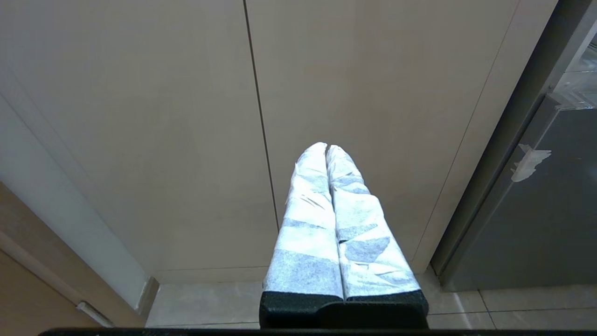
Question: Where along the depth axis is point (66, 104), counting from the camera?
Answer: About 22.3 in.

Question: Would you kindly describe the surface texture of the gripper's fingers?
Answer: They look wrinkled and uneven, with overlapping layers of a pale wrapping.

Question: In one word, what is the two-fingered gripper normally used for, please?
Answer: Grasping

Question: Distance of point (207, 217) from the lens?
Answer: About 33.2 in.

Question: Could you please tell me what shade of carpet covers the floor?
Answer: The floor isn't carpeted; it is covered with light grey tiles.

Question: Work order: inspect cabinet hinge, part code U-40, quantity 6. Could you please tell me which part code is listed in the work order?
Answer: The part code listed is U-40.

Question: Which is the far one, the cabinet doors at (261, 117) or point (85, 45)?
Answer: The cabinet doors at (261, 117).

